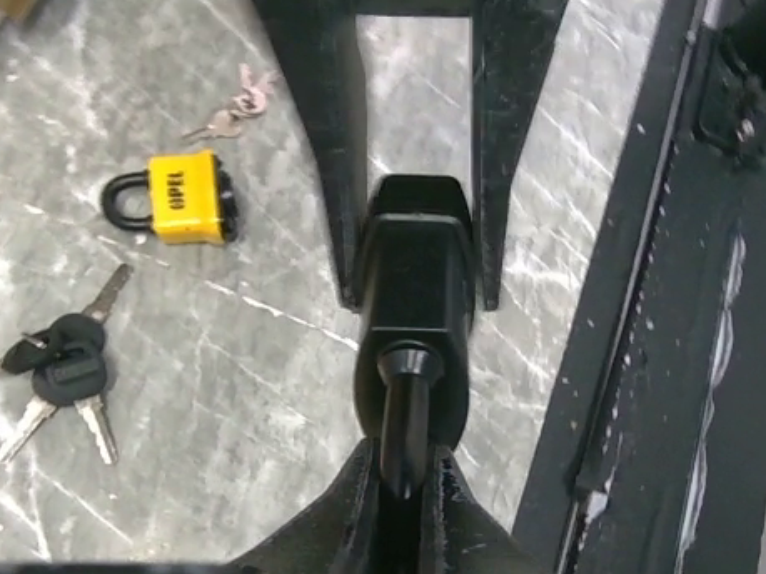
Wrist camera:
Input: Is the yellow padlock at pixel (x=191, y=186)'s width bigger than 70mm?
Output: Nope
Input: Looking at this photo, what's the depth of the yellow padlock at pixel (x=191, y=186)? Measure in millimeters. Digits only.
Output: 349
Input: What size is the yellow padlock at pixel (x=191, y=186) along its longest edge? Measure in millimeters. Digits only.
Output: 70
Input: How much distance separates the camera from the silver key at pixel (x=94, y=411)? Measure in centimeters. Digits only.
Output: 33.1
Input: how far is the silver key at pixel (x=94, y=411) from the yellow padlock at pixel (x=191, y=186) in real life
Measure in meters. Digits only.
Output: 0.129
